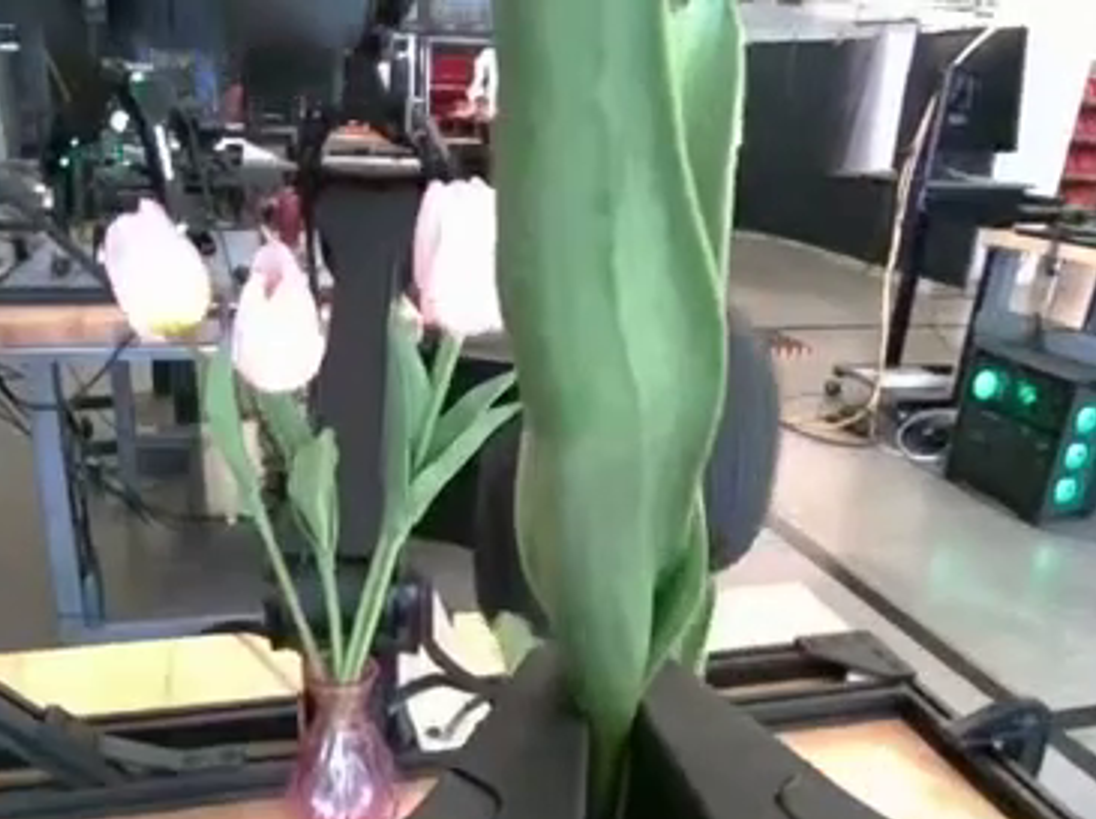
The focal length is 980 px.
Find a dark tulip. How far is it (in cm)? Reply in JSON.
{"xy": [617, 358], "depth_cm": 8.5}
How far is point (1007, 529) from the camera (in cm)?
312.6
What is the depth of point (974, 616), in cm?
256.9
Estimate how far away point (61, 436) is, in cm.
174.0
